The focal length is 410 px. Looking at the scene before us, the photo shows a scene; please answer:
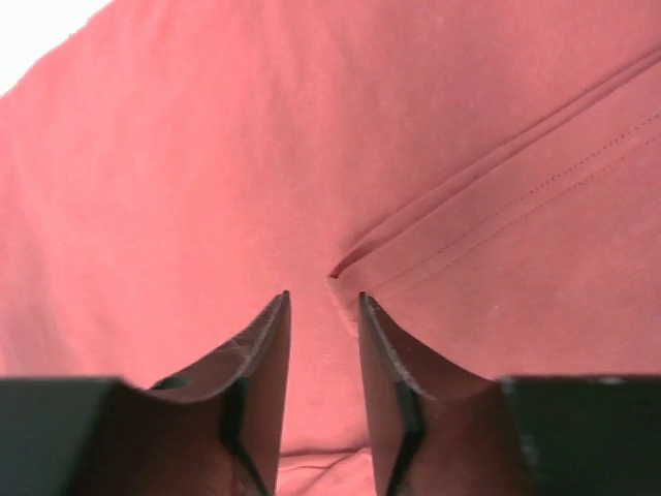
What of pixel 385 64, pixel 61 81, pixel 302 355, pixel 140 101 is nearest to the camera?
pixel 385 64

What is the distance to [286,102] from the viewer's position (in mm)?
187

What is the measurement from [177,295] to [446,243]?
0.153 m

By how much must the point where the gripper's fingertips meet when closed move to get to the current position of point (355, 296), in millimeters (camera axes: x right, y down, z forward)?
(14, 1, 37)

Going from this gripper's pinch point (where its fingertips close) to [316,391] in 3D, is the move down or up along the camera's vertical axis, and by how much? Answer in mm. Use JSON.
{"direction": "down", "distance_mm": 50}

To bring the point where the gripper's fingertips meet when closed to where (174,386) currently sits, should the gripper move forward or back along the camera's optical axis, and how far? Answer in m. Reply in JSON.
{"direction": "back", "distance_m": 0.078}

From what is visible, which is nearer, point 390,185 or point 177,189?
point 390,185

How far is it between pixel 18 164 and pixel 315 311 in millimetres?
245

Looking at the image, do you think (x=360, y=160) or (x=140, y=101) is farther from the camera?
(x=140, y=101)

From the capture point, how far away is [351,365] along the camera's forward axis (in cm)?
19.1

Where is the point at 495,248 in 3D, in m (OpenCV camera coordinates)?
(0.066, 0.000, 0.159)

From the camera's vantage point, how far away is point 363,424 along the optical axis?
0.193 meters

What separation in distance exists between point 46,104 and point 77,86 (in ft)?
0.108

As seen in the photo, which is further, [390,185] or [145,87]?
[145,87]

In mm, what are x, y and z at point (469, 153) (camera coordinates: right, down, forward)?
(55, -37, 158)

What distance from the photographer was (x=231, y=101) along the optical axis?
7.85 inches

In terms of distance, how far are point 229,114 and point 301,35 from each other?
5.1cm

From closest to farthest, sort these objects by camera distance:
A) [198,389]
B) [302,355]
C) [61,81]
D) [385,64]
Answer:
[198,389] → [385,64] → [302,355] → [61,81]

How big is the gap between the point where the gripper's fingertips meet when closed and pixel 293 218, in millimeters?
59

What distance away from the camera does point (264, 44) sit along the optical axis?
0.188 m

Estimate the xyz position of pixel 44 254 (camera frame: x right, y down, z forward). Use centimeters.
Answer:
(-19.9, 0.4, 28.0)

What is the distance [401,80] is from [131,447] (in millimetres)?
162

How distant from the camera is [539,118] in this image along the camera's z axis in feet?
0.481

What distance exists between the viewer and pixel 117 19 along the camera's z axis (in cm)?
22.5

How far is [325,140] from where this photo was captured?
0.597 feet

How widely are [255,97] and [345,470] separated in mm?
185

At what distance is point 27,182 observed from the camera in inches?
10.96
